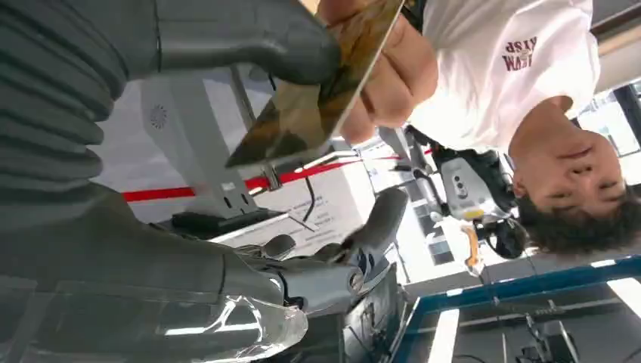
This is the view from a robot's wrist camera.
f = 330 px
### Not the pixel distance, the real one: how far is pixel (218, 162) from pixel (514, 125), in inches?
40.0 inches

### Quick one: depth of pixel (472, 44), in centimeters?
64.2 centimeters

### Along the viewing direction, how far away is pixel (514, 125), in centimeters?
67.1 centimeters

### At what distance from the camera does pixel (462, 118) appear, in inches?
26.6 inches

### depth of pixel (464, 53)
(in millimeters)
649 millimeters

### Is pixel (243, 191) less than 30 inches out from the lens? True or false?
false

